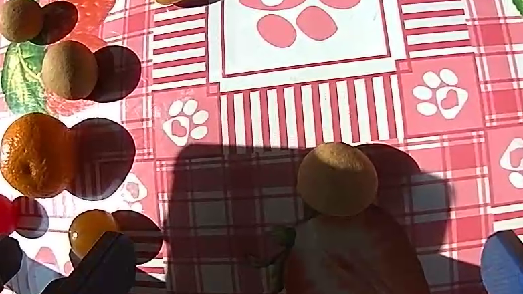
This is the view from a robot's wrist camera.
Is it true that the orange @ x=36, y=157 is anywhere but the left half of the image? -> No
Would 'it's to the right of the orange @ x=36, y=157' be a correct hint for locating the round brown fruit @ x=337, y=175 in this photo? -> Yes
